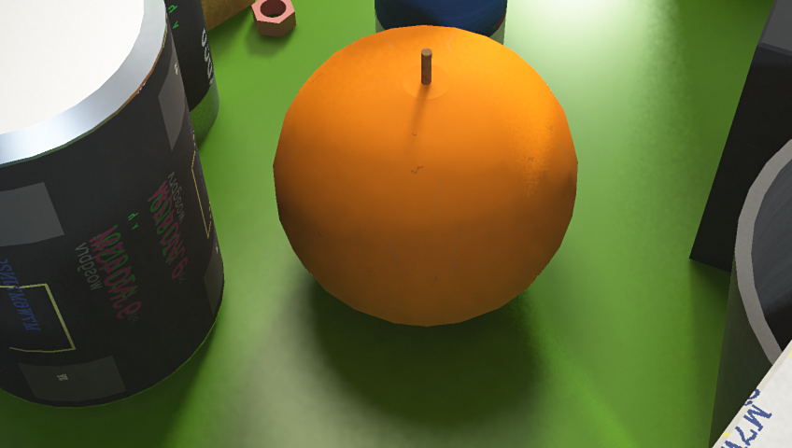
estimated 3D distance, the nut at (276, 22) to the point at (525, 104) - 129 mm
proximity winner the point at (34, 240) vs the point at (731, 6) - the point at (34, 240)
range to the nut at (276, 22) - 405 mm
